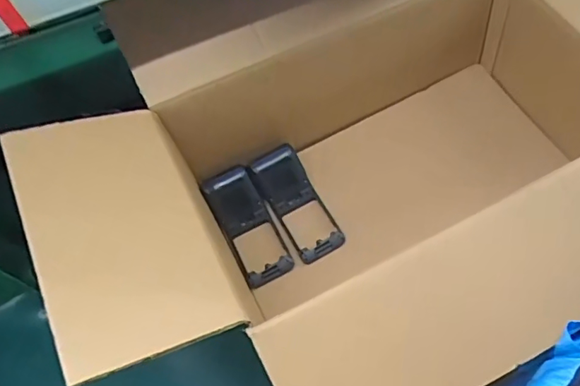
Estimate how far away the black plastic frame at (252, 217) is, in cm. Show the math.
Endpoints: (221, 173), (275, 279)
Real span ≈ 18.0 cm
Span in the image = √((275 − 221)² + (279 − 173)²) = 119 px
Focal length ≈ 500 px
Distance from the camera = focal length × real span / span in the image = 500 × 18.0 / 119 = 75.6 cm
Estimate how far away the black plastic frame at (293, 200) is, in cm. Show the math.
Endpoints: (267, 153), (327, 255)
Real span ≈ 18.2 cm
Span in the image = √((327 − 267)² + (255 − 153)²) = 118 px
Distance from the camera = focal length × real span / span in the image = 500 × 18.2 / 118 = 77.1 cm
